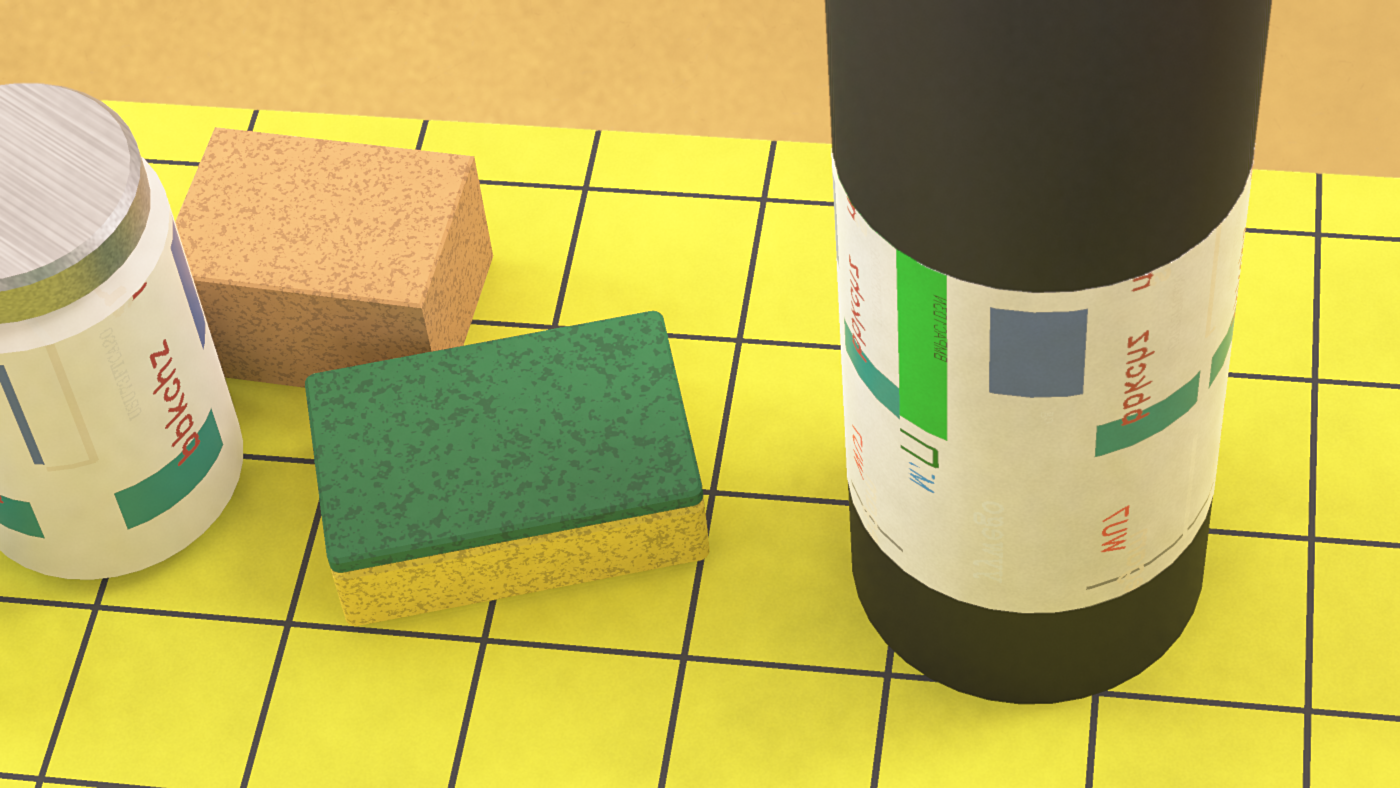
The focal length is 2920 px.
From the camera's point of view, is the box at pixel (331, 252) more than 100 cm away? Yes or no? no
I need to know: is point (1261, 344) over 30 cm from the camera? Yes or no? yes
please estimate depth for the sponge at pixel (505, 468) Depth: 72.1 cm.
What depth would a depth sensor at the camera report for point (341, 520)? Somewhere near 71.5 cm.
How far away does point (41, 432) sit from the point where this was shot? Somewhere near 69.1 cm.
Which is at less depth: point (238, 621) or point (1040, 469)? Should be point (1040, 469).
Am I right that point (627, 377) is closer to the camera than point (1106, 355), or not? Yes or no? no
How far apart, point to point, are the sponge at pixel (505, 468) and the box at pixel (331, 252)? Around 7.9 cm.
